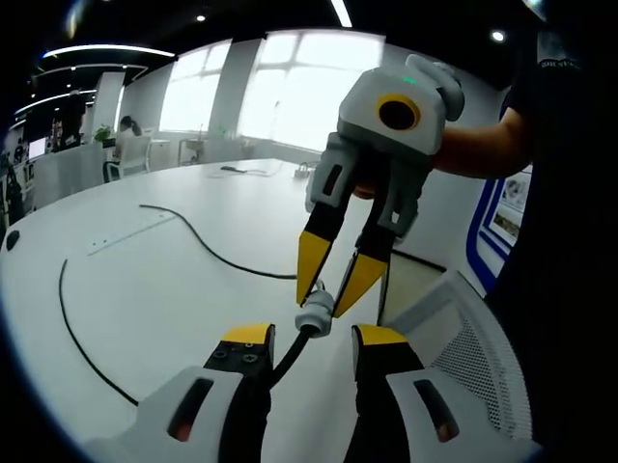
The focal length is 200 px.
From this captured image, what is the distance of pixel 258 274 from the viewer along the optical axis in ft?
1.277

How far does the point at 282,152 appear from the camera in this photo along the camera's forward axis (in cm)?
257.1

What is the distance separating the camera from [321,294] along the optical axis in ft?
0.438

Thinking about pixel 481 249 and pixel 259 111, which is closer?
pixel 481 249

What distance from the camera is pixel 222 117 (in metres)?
2.664

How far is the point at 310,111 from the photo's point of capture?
2296mm

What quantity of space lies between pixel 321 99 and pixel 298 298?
2.698m

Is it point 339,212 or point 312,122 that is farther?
point 312,122

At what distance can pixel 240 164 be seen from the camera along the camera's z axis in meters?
1.432

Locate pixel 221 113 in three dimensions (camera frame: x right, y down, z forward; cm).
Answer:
(-146.6, -193.8, 265.0)

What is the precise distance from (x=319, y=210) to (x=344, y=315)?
0.847 ft

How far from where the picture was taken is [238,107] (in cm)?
253.3

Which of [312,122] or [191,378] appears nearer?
[191,378]

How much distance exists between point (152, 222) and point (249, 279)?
1.156 feet

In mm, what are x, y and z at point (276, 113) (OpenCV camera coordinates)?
(-497, -1662, 2451)

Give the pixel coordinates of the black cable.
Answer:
[291,356]

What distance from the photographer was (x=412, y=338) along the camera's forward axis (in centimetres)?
25.9

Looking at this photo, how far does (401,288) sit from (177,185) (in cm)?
202.4
